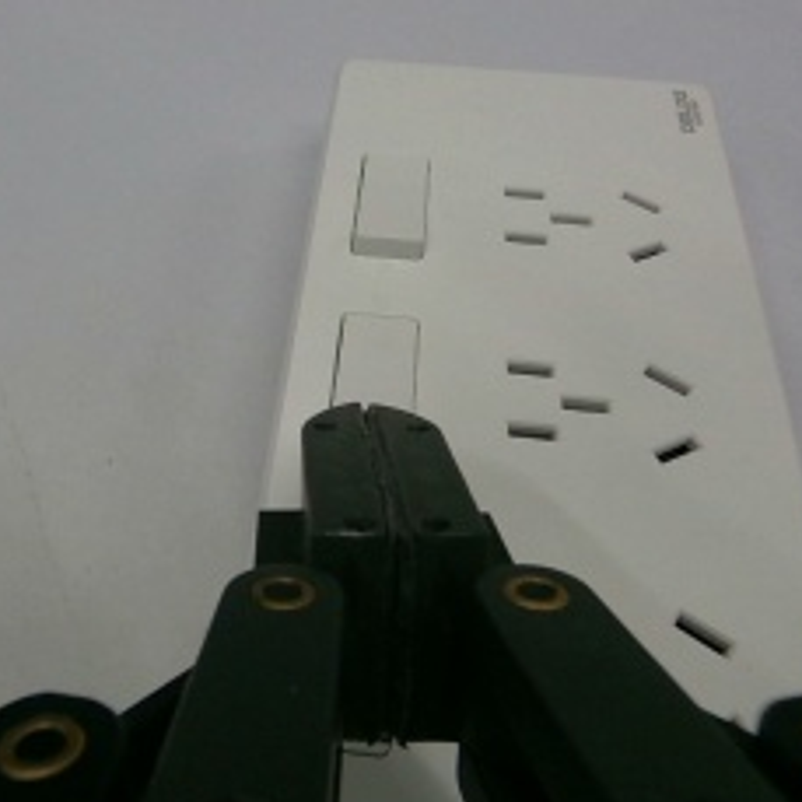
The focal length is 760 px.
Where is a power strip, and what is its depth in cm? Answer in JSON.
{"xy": [530, 306], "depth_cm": 13.8}
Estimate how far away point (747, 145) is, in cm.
19.8
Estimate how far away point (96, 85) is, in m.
0.214
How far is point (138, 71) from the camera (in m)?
0.217
